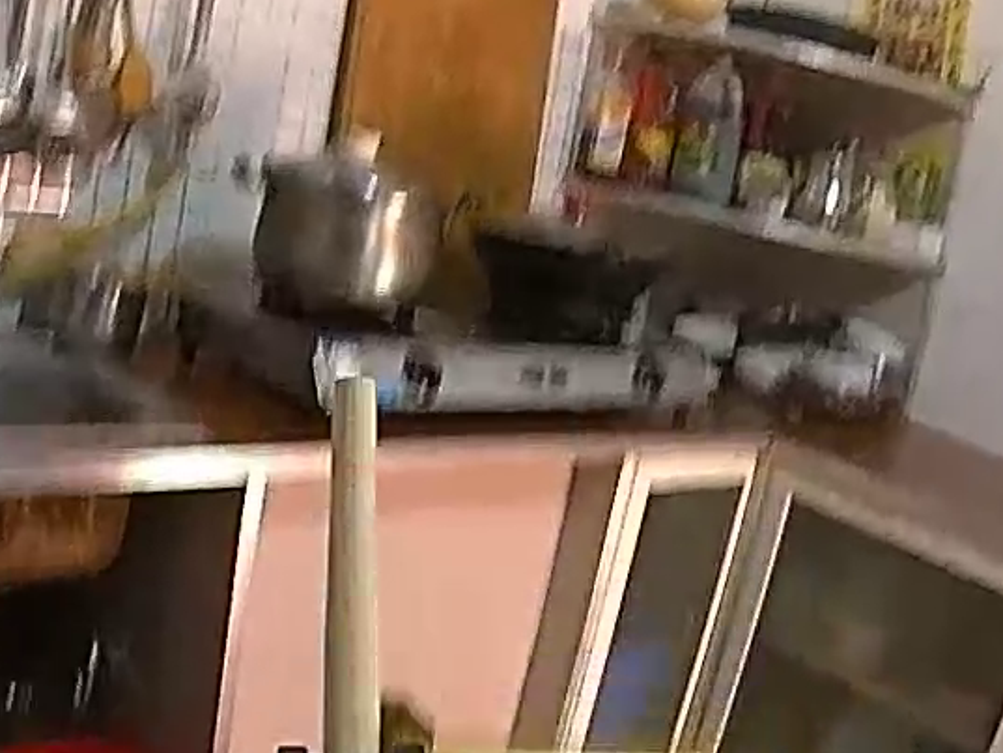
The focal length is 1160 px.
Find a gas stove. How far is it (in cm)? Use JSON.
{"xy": [424, 359], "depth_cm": 136.9}
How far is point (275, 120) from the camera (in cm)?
170.9
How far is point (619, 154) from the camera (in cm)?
204.2
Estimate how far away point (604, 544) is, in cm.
157.6
